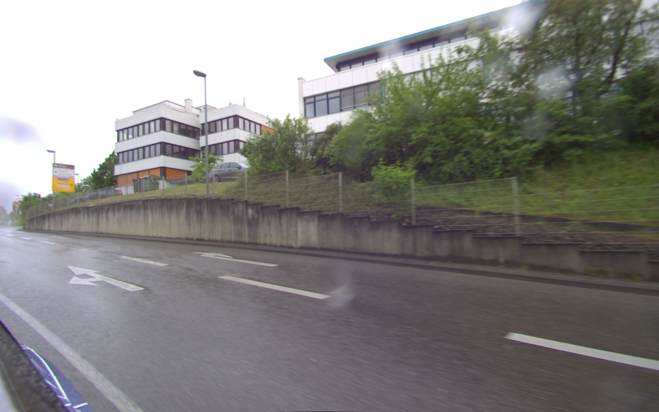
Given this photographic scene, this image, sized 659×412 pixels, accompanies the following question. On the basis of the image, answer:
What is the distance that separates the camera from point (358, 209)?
10871mm

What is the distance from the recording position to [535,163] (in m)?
10.3

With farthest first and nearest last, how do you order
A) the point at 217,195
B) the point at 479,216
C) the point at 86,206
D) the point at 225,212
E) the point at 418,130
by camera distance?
the point at 86,206 → the point at 217,195 → the point at 225,212 → the point at 418,130 → the point at 479,216

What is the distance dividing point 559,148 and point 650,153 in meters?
2.05

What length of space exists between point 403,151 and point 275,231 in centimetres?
593

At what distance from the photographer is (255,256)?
11002 millimetres

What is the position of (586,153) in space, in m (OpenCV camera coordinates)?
(7.28, -1.38, 9.52)

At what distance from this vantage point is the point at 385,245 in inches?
378

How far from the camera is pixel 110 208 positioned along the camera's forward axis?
77.3ft

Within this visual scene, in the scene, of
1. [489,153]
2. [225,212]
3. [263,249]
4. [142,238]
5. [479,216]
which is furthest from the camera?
[142,238]

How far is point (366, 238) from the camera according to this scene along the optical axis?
32.8ft

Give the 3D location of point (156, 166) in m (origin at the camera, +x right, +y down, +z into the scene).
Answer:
(-21.88, -4.89, 44.63)

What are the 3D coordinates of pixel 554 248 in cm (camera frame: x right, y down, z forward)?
(467, 85, 695)

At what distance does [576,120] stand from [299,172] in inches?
405

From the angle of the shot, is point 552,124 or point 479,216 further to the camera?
point 552,124

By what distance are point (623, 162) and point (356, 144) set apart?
7912mm

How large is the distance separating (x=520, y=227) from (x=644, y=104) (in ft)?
17.3

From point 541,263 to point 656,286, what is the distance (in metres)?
1.71

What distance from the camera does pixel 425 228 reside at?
8.82 meters

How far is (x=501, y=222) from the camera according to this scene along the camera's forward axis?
27.1ft

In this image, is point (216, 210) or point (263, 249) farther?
point (216, 210)

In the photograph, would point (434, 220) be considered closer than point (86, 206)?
Yes

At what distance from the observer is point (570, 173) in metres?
9.43
